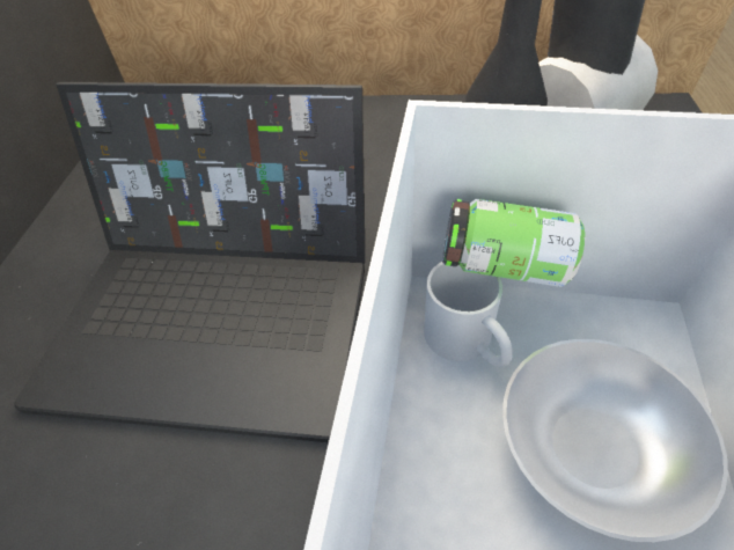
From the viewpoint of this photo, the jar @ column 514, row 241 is forty-one centimetres away.
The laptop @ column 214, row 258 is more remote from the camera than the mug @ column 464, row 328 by fourteen centimetres.
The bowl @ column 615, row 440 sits forty-three centimetres from the camera.
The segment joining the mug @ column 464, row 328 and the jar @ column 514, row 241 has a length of nine centimetres.
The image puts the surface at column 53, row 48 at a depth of seventy centimetres.
